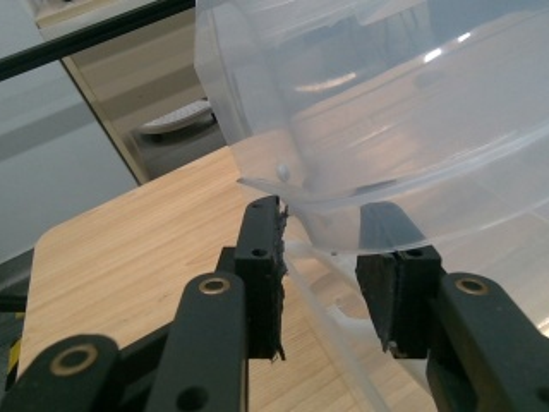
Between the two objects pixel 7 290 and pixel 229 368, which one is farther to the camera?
pixel 7 290

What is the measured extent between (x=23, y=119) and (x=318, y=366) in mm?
1320

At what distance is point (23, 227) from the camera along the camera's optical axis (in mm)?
1361

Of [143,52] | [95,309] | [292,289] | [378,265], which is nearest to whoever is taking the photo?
[378,265]

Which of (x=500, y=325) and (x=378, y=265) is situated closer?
(x=500, y=325)

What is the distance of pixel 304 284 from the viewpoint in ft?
0.95

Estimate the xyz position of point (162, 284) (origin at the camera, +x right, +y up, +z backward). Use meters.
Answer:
(-0.105, -0.073, -0.349)

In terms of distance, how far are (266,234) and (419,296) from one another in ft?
0.12

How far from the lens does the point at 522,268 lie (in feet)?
0.86

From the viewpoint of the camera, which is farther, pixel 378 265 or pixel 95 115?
pixel 95 115

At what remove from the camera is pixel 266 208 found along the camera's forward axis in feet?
0.36

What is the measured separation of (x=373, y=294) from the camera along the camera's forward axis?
0.309 feet

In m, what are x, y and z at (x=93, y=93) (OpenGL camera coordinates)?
(-0.617, 0.383, -1.274)

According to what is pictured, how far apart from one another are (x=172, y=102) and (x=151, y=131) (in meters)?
0.55

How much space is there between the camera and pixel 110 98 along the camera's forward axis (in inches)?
51.35

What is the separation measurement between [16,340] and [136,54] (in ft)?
3.30

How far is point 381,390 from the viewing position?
22.9 cm

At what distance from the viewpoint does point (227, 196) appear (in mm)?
426

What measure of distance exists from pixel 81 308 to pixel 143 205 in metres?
0.14

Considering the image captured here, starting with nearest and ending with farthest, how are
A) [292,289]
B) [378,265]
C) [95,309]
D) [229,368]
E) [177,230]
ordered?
[229,368] → [378,265] → [292,289] → [95,309] → [177,230]

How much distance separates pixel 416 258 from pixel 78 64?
4.602 ft

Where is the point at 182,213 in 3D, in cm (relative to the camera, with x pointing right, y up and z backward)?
(-10.4, -0.9, -42.3)

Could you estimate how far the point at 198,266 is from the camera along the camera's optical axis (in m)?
0.35
